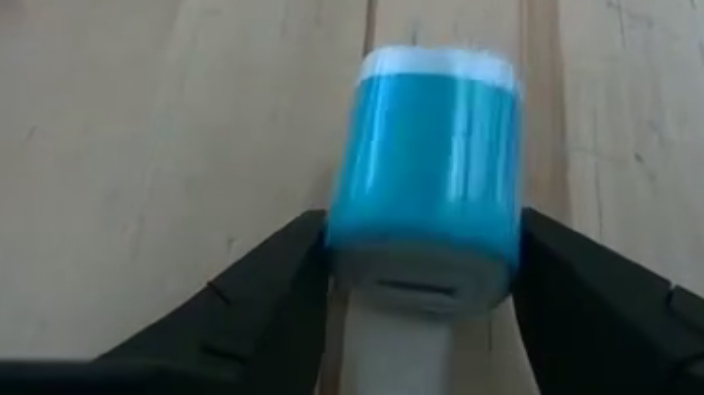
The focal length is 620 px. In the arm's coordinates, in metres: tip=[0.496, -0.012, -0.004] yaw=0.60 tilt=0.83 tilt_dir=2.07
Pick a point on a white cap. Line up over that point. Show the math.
White cap: pixel (439, 65)
Where the gripper would land: (422, 231)
Error right in the image ≈ -0.001 m
Error up in the image ≈ 0.019 m
Image right, in the arm's axes = (cos(yaw), sin(yaw)) = (cos(0.60), sin(0.60)) = (0.825, 0.565)
Image up, in the arm's axes = (-sin(yaw), cos(yaw)) = (-0.565, 0.825)
Move = error right · image right + error up · image up = -0.001 · (0.825, 0.565) + 0.019 · (-0.565, 0.825) = (-0.012, 0.015) m
Goal = tip + move = (0.496, -0.012) + (-0.012, 0.015) = (0.484, 0.003) m
Distance to move = √((-0.012)² + 0.015²) = 0.019 m
Lined up before the move (within 0.02 m)? 0.019 < 0.02, so yes
